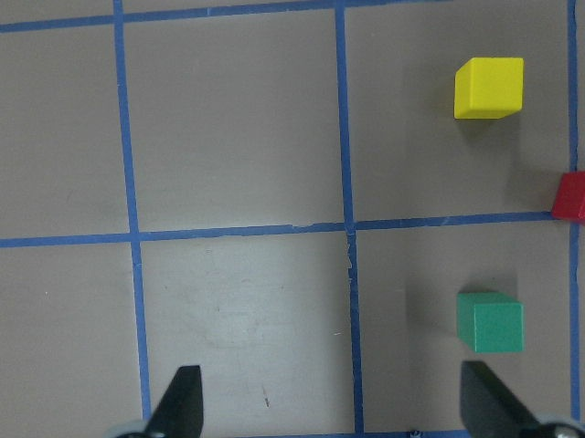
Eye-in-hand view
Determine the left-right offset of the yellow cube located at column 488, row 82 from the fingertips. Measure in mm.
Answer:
169 mm right.
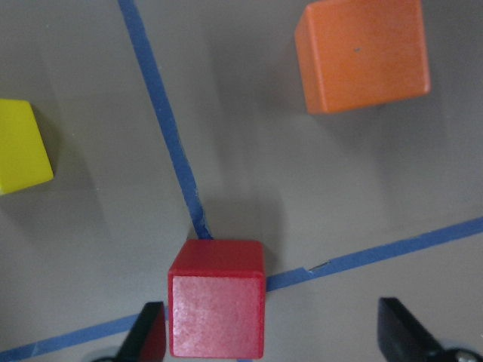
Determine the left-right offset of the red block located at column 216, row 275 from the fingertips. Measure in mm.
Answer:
25 mm left.
